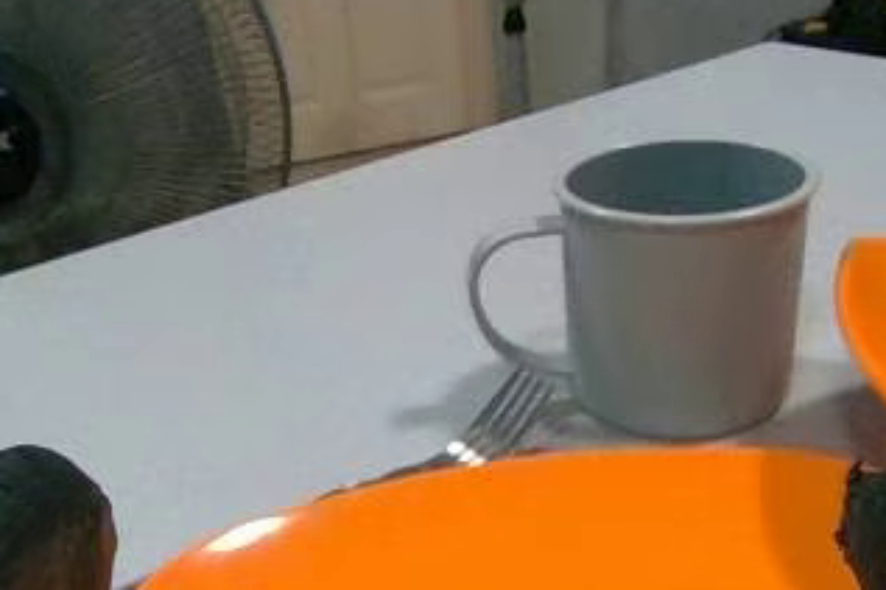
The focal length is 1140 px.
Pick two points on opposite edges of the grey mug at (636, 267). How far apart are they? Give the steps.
Actual size ≈ 9.8 cm
Opposite edges: (614, 421), (654, 144)
Size in the image = √((654 - 614)² + (421 - 144)²) = 280 px
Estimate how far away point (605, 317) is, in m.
0.349
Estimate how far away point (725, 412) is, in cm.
35.2
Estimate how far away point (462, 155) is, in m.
0.659
